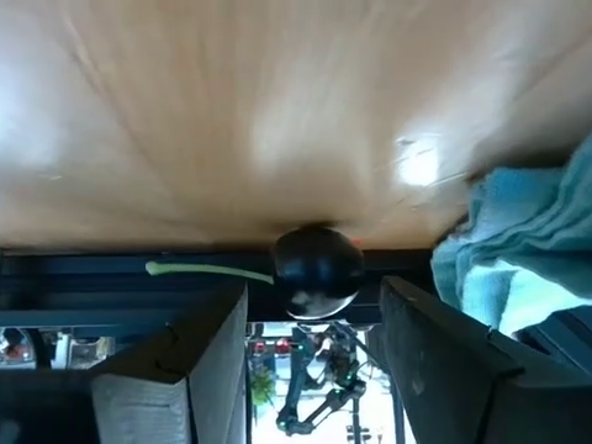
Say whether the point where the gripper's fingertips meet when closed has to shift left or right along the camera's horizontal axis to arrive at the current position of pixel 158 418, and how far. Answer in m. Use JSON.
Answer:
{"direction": "left", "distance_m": 0.022}

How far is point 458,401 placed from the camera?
0.07 metres

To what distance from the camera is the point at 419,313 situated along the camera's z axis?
0.08 meters

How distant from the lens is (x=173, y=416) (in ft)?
0.17

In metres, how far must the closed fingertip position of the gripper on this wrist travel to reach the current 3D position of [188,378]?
0.06

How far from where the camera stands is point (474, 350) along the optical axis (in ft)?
0.22

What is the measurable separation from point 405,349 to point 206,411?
4.5cm

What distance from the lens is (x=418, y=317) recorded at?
3.22 inches

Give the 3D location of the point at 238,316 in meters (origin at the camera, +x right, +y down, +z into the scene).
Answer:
(-0.013, 0.022, 0.092)

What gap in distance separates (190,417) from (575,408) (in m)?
0.05

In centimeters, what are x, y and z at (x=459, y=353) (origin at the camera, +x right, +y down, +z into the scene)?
(2.8, 2.2, 6.9)

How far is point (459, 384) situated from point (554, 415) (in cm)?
2.0

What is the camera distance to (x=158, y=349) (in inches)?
2.49

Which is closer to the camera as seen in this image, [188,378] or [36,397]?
[36,397]

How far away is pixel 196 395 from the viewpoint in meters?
0.06

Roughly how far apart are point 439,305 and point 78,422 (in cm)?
7.2

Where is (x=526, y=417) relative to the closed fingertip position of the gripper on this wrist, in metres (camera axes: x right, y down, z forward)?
(0.026, 0.006, -0.056)

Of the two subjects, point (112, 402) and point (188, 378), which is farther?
point (188, 378)

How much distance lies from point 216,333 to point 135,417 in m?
0.03

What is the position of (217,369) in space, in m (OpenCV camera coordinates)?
(-0.015, 0.028, 0.075)

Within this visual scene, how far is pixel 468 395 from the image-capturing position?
66mm

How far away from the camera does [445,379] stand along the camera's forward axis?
0.07 meters
